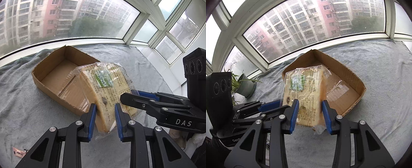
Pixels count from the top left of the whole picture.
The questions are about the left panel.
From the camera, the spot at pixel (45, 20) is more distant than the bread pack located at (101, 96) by 7.3 centimeters.
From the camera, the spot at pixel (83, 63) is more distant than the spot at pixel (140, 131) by 24.1 centimeters.
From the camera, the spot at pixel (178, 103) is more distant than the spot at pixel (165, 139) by 4.3 centimeters.
